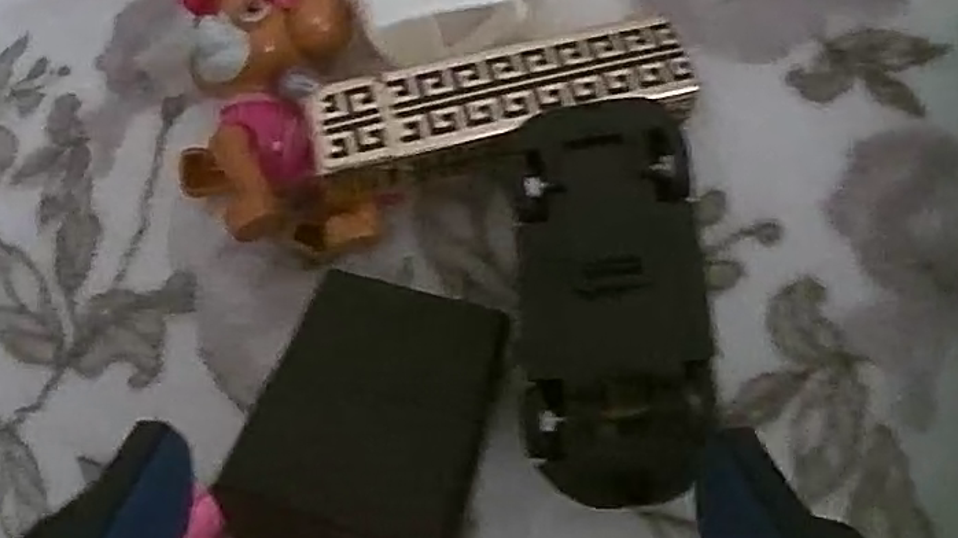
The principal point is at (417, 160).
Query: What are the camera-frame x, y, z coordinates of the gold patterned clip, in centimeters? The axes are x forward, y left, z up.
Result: [16.9, -1.4, 2.2]
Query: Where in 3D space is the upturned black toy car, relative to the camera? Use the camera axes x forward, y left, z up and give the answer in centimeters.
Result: [14.6, -3.1, -2.1]
